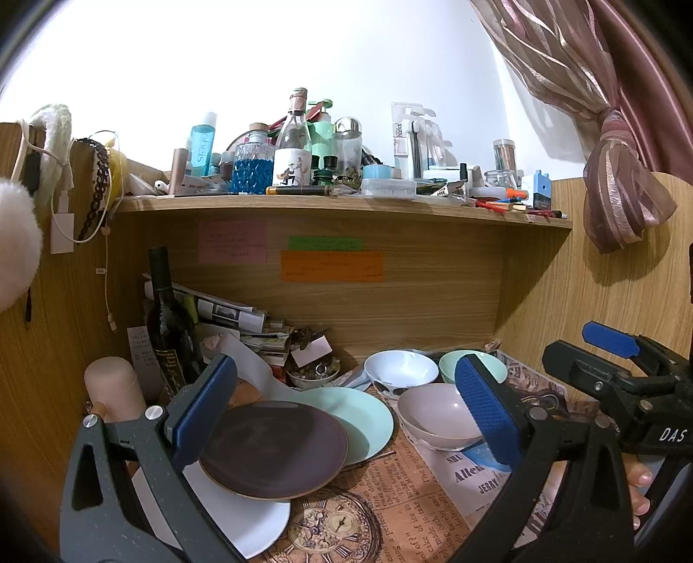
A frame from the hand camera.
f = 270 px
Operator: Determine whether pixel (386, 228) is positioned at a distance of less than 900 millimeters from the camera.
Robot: Yes.
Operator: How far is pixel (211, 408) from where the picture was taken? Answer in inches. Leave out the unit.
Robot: 3.1
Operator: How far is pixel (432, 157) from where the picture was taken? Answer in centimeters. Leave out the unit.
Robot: 48.0
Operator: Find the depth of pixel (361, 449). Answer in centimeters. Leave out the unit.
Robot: 32.2
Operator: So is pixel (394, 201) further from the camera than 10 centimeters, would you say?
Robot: Yes.
